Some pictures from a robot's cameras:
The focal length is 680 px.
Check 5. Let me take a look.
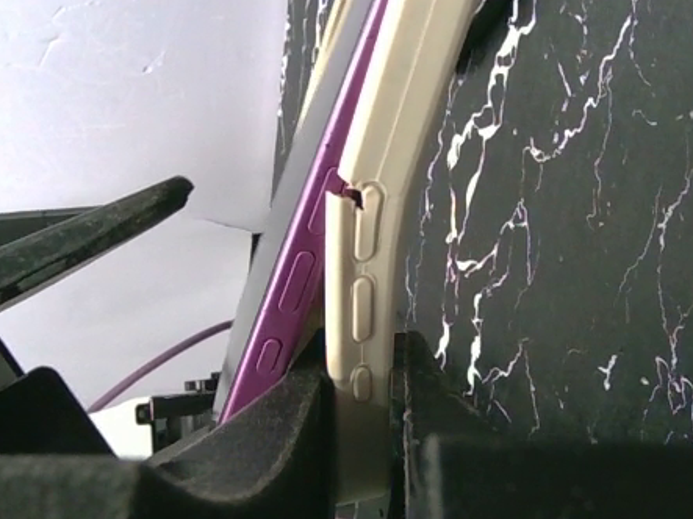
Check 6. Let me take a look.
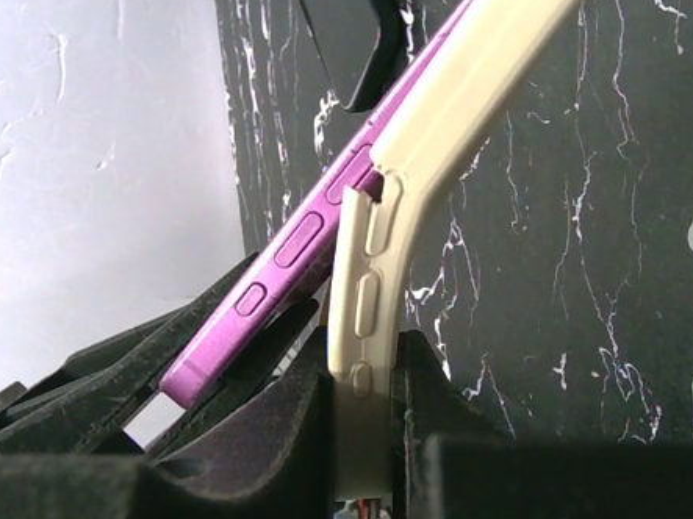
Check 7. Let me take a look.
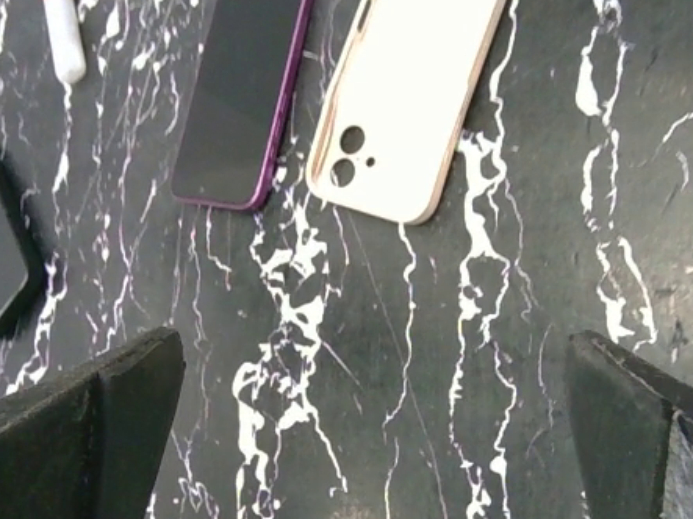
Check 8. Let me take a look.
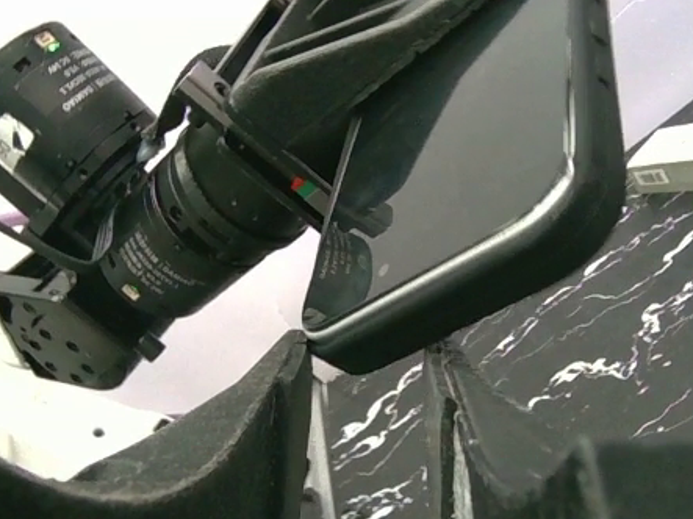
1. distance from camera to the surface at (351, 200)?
6.2 inches
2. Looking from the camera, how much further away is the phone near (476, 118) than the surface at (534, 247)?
1.1 inches
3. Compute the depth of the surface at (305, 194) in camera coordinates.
8.0 inches
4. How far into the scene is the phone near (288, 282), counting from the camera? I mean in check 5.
4.3 inches
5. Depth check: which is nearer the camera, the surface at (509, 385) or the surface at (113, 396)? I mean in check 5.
the surface at (509, 385)
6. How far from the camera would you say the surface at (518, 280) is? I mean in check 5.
12.8 inches
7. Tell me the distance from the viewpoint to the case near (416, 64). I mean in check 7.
13.1 inches
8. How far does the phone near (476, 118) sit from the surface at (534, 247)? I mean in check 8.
1.5 inches
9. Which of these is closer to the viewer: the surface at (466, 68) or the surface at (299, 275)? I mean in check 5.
the surface at (299, 275)
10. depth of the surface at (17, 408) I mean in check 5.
7.2 inches
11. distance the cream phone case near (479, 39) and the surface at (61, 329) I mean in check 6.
27.3 inches
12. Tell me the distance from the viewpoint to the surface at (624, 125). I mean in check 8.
28.1 inches
